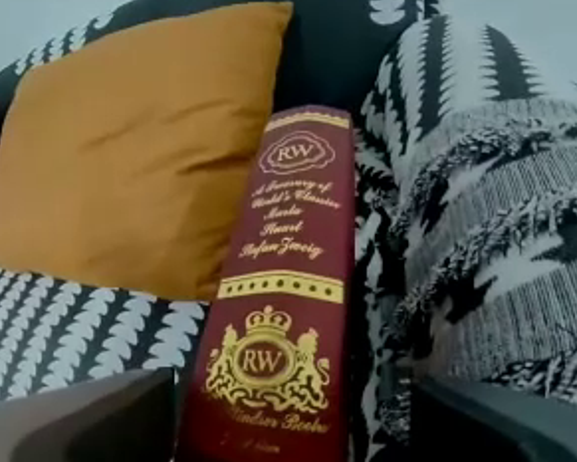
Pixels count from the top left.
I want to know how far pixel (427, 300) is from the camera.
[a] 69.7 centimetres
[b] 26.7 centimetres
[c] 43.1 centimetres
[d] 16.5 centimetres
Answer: [d] 16.5 centimetres
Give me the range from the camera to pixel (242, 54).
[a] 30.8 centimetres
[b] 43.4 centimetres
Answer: [a] 30.8 centimetres
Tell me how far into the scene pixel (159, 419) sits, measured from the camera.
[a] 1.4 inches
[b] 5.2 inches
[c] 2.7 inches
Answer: [c] 2.7 inches
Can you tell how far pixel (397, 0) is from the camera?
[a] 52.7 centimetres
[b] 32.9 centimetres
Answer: [b] 32.9 centimetres
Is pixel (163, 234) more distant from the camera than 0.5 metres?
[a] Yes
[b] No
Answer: [b] No
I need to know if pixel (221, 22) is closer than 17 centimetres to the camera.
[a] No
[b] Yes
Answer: [a] No
